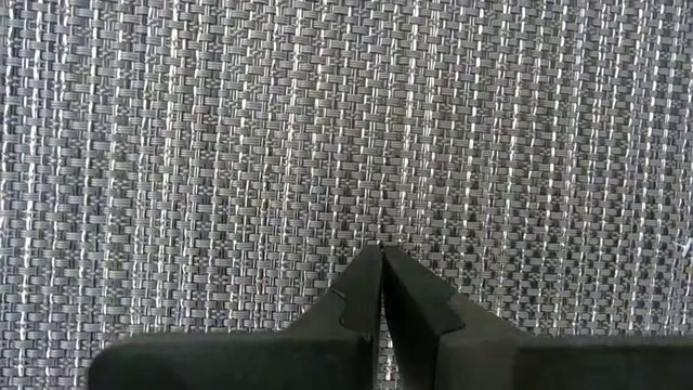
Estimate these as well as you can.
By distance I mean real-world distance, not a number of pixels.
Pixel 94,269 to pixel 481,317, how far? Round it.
11 centimetres
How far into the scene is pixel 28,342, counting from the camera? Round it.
10 centimetres
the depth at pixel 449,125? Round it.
11 centimetres
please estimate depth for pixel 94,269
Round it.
10 centimetres
